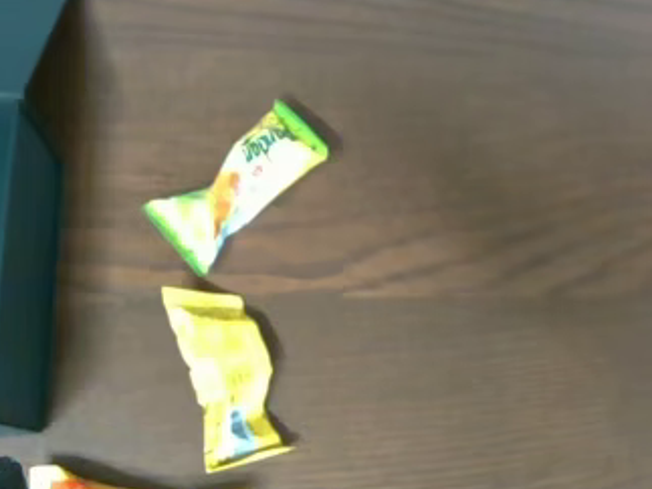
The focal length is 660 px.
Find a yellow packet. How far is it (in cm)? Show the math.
Position in the image: (219, 338)
Endpoints: (207, 293), (249, 462)
Size in pixels = √((249 - 207)² + (462 - 293)²) = 174 px
Physical size ≈ 10.6 cm
Distance = focal length · physical size / size in pixels = 660 · 10.6 / 174 = 40.2 cm
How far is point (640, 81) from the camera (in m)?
0.511
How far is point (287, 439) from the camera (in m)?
0.402
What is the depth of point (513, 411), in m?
0.421
